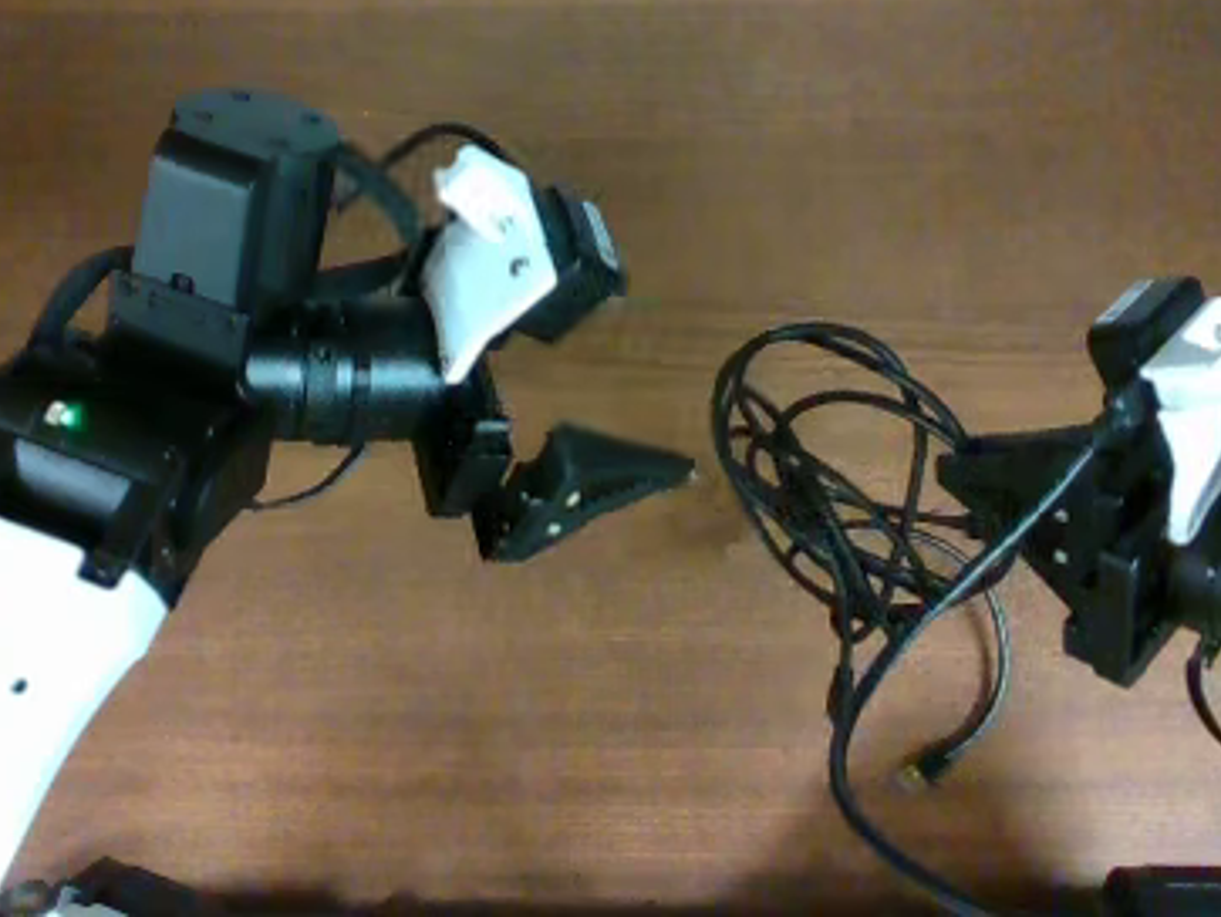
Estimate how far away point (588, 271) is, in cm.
65.1
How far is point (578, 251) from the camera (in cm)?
64.4
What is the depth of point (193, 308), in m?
0.508
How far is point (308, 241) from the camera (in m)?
0.528
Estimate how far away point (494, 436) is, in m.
0.552
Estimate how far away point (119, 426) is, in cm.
47.5
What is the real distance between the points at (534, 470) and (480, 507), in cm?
3.7
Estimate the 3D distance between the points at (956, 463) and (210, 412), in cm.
30.4
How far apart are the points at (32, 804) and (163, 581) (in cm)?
7.5
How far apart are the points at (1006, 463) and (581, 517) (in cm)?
16.5
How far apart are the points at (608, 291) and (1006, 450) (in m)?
0.177
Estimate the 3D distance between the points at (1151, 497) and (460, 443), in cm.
25.3
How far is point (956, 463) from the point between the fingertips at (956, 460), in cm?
0.7
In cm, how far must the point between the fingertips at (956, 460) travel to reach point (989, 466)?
2.4
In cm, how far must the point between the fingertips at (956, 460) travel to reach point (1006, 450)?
2.9
